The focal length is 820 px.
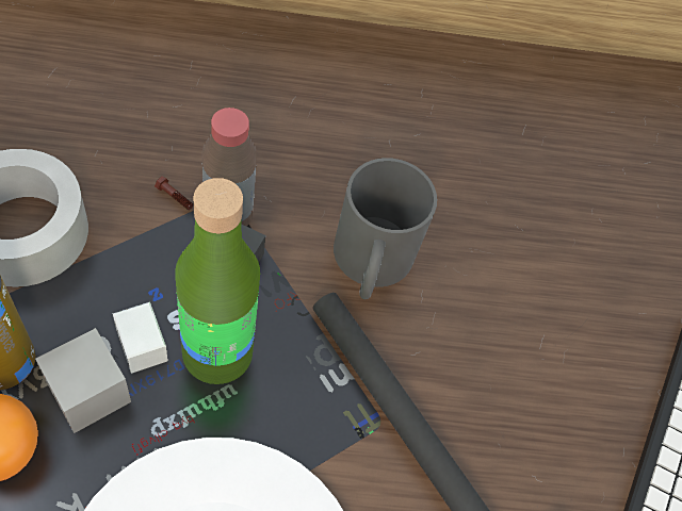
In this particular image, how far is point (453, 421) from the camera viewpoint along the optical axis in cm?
69.1

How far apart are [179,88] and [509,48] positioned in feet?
1.226

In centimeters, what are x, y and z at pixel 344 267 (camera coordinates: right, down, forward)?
(0.3, 1.1, 74.3)

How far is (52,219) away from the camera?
683 mm

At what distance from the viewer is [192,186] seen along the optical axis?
2.548 feet

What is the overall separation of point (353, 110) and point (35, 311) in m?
0.375

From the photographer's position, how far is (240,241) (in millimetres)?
532

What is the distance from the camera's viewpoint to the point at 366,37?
907mm

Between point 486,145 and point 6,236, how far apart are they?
47.8 cm

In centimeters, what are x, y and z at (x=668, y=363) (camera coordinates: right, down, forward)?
(29.6, 9.8, 74.7)

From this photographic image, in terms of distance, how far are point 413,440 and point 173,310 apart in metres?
0.234

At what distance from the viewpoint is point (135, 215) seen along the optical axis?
0.752 m

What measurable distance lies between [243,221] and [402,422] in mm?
233

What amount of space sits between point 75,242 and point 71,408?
0.163m

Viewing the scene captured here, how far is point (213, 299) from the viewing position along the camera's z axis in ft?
1.821

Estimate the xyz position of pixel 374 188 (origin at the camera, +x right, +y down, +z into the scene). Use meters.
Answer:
(0.030, -0.060, 0.740)

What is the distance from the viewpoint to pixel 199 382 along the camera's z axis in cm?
67.8

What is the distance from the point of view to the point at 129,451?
641 millimetres
